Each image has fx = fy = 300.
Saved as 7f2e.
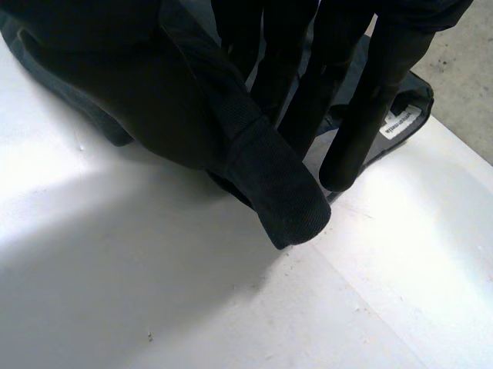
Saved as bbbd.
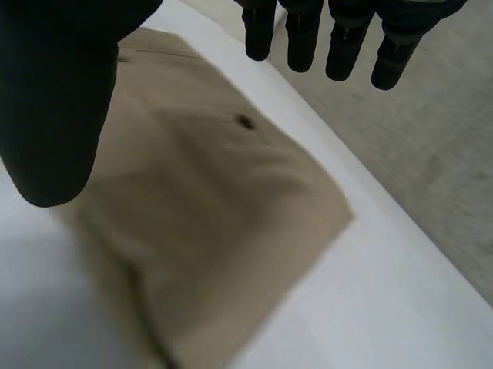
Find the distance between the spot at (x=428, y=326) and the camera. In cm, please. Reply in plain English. The spot at (x=428, y=326) sits 32.2 centimeters from the camera.
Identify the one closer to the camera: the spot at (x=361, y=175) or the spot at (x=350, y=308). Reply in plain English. Of the spot at (x=361, y=175) and the spot at (x=350, y=308), the camera is closer to the spot at (x=350, y=308).
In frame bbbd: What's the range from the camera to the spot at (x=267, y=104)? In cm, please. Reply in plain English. The spot at (x=267, y=104) sits 54.6 centimeters from the camera.
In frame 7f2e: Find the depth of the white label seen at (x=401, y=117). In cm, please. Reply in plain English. The range from the camera to the white label seen at (x=401, y=117) is 34.5 centimeters.
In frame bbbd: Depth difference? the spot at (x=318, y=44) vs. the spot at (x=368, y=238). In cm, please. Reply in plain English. From the camera, the spot at (x=318, y=44) is more distant than the spot at (x=368, y=238) by 42.5 centimeters.
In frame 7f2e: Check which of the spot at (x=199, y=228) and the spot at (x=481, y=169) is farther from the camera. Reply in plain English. Measured from the camera, the farther of the spot at (x=199, y=228) and the spot at (x=481, y=169) is the spot at (x=481, y=169).
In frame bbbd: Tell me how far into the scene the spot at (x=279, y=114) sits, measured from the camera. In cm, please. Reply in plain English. The spot at (x=279, y=114) lies at roughly 55.3 centimeters from the camera.
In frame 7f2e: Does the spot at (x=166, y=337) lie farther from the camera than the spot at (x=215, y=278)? No
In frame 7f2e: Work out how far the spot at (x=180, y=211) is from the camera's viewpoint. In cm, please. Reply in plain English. Relative to the camera, the spot at (x=180, y=211) sits at a depth of 14.9 centimeters.
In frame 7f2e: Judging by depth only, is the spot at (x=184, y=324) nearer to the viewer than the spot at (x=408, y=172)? Yes
